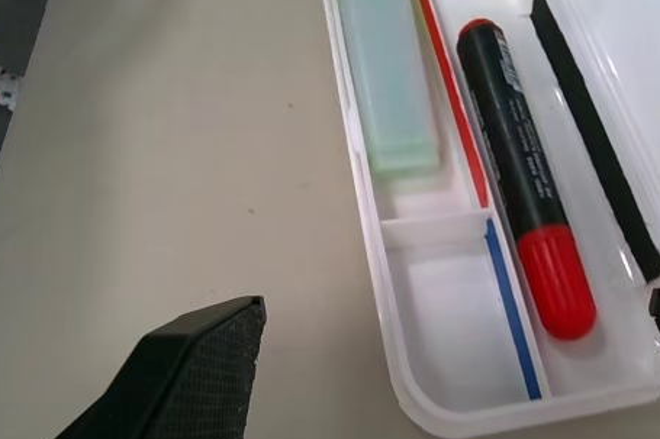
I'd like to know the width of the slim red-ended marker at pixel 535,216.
The slim red-ended marker at pixel 535,216: about 18 millimetres.
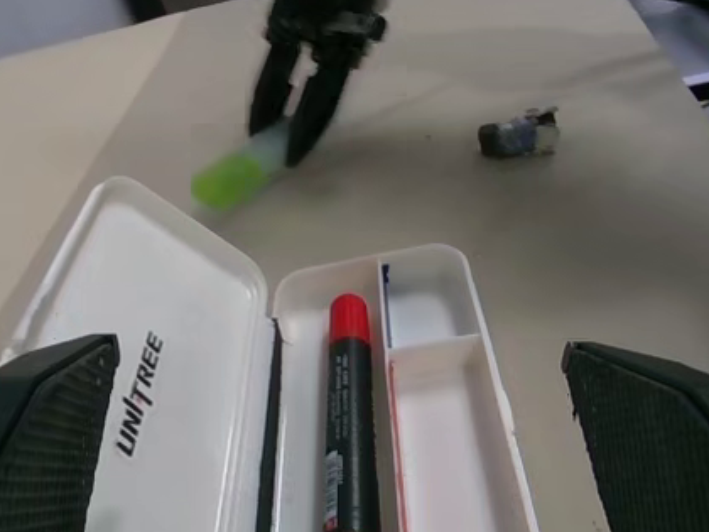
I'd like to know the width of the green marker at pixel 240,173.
The green marker at pixel 240,173: about 27 millimetres.
